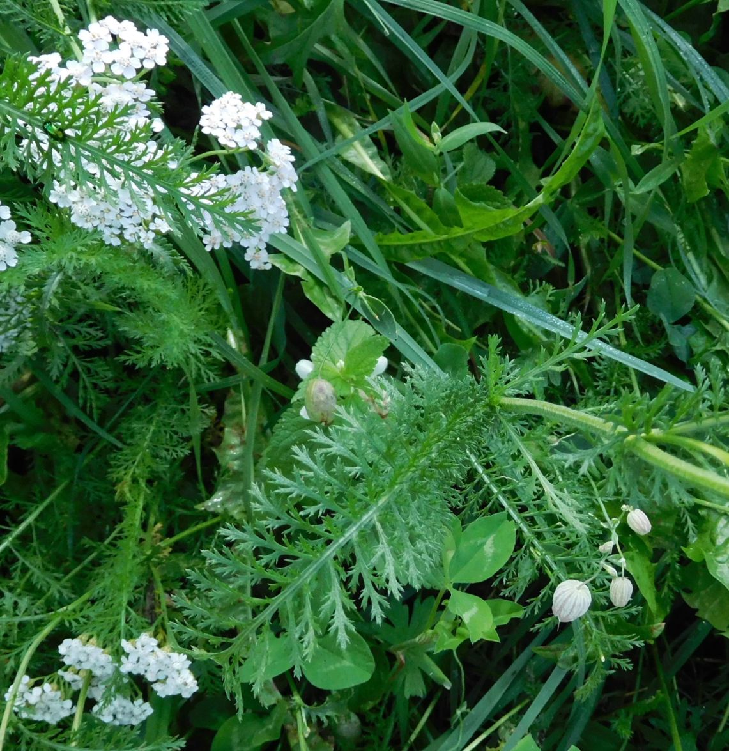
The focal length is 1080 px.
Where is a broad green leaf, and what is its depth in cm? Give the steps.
Location: (492, 206)
Endpoints: (395, 260), (602, 136)
Span in the image = √((602 - 395)² + (260 - 136)²) = 241 px
True span ≈ 7.9 cm
Distance from the camera = focal length × true span / span in the image = 1080 × 7.9 / 241 = 35.4 cm
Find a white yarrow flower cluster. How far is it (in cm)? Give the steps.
Location: (142, 153)
Endpoints: (34, 74), (282, 232)
Span in the image = √((282 - 34)² + (232 - 74)²) = 294 px
True span ≈ 8.2 cm
Distance from the camera = focal length × true span / span in the image = 1080 × 8.2 / 294 = 30.1 cm
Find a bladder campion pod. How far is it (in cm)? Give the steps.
Location: (320, 401)
Endpoints: (317, 378), (325, 424)
Span in the image = √((325 - 317)² + (424 - 378)²) = 47 px
True span ≈ 1.3 cm
Distance from the camera = focal length × true span / span in the image = 1080 × 1.3 / 47 = 29.9 cm
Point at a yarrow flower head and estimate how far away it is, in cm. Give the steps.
Location: (158, 666)
Endpoints: (121, 642), (196, 690)
Span in the image = √((196 - 121)² + (690 - 642)²) = 89 px
True span ≈ 2.7 cm
Distance from the camera = focal length × true span / span in the image = 1080 × 2.7 / 89 = 32.8 cm
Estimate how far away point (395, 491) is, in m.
0.303
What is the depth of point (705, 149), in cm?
36.8
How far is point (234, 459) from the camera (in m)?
0.357
